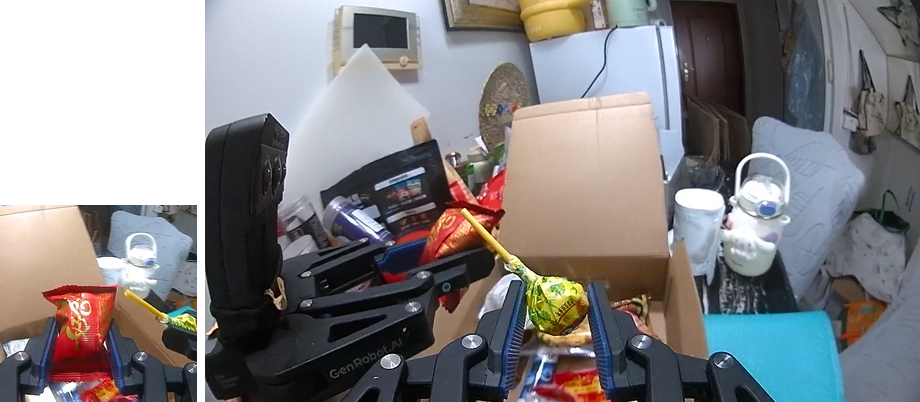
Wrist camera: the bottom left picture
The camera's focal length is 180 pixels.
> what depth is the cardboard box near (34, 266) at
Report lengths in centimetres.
30.5
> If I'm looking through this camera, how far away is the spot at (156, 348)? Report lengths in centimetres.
29.0
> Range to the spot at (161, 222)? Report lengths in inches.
26.2
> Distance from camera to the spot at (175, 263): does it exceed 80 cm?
No
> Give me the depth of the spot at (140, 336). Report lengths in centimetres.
32.0
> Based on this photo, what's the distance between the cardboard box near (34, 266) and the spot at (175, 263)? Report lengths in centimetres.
47.5
